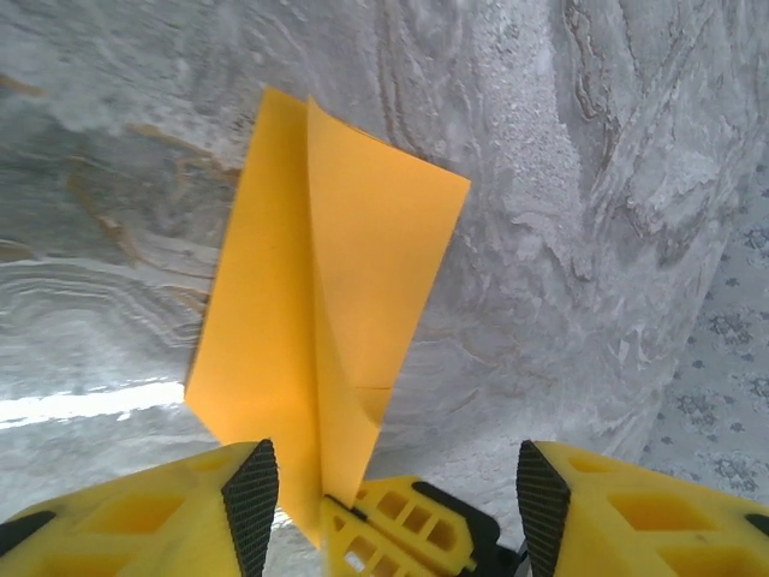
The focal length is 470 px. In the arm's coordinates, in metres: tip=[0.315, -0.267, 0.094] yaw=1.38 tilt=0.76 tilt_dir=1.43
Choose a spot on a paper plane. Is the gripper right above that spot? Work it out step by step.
Paper plane: at (302, 302)
Going straight down, the gripper lands at: (220, 327)
Gap right in the image: about 0.030 m
Gap up in the image: about 0.000 m
Image right, in the arm's axes = (cos(yaw), sin(yaw)) = (cos(1.38), sin(1.38)) = (0.190, 0.982)
Image up, in the arm's axes = (-sin(yaw), cos(yaw)) = (-0.982, 0.190)
Move = gap right * image right + gap up * image up = 0.030 * (0.190, 0.982) + 0.000 * (-0.982, 0.190) = (0.006, 0.029) m
New position = tip + move = (0.315, -0.267) + (0.006, 0.029) = (0.321, -0.238) m
Distance to move = sqrt(0.006^2 + 0.029^2) = 0.030 m
Lined up (within 0.02 m)? 0.030 >= 0.02, so no
